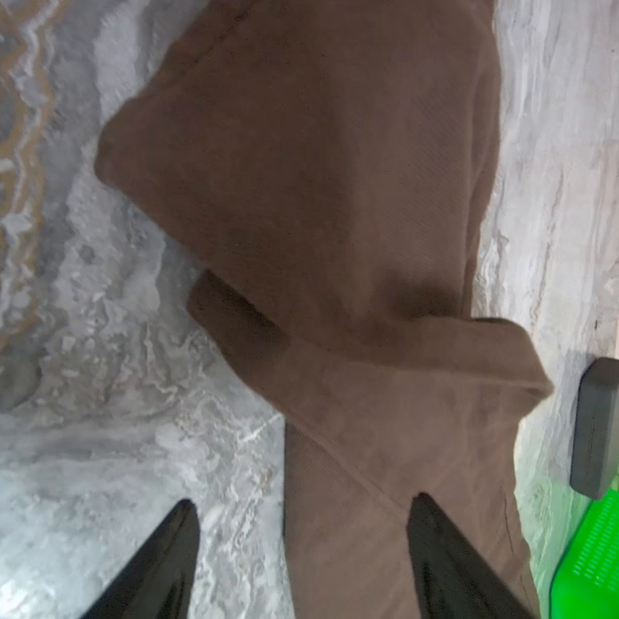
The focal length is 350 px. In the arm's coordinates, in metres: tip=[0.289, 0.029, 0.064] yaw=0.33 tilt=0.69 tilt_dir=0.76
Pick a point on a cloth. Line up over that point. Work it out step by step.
Cloth: at (304, 144)
Where the gripper would land: (220, 439)
Error right in the image ≈ 0.020 m
Error up in the image ≈ 0.097 m
Image right, in the arm's axes = (cos(yaw), sin(yaw)) = (cos(0.33), sin(0.33)) = (0.946, 0.324)
Image up, in the arm's axes = (-sin(yaw), cos(yaw)) = (-0.324, 0.946)
Move = error right × image right + error up × image up = 0.020 × (0.946, 0.324) + 0.097 × (-0.324, 0.946) = (-0.013, 0.098) m
Target = tip + move = (0.289, 0.029) + (-0.013, 0.098) = (0.276, 0.127) m
Distance to move = √((-0.013)² + 0.098²) = 0.099 m
Lined up before moving (within 0.02 m)? 0.099 ≥ 0.02, so no
